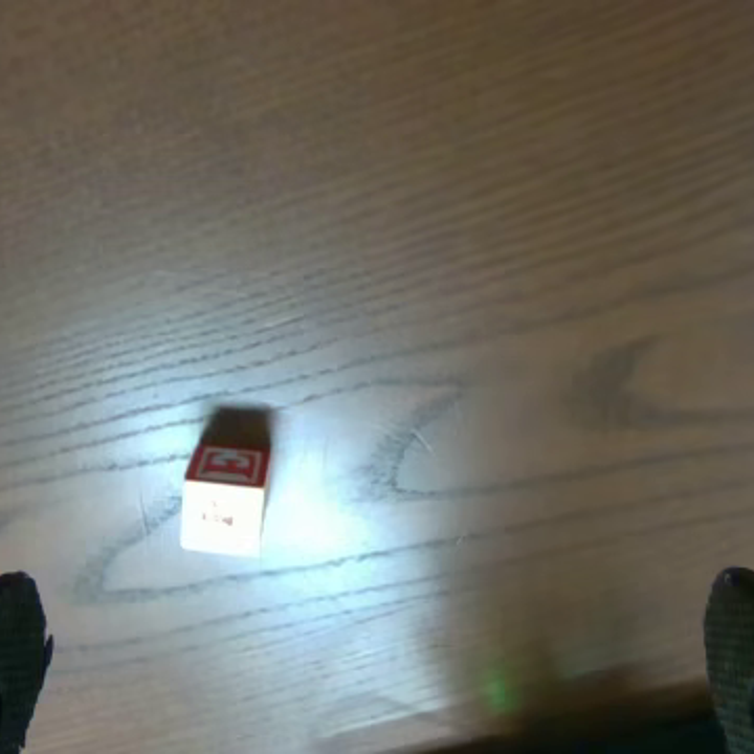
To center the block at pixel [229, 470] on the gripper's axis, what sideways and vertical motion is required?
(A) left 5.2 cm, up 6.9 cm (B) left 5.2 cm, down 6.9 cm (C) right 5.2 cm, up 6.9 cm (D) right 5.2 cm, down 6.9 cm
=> B
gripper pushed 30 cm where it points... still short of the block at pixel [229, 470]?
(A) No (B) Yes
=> A
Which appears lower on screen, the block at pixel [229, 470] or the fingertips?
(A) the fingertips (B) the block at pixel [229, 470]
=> A
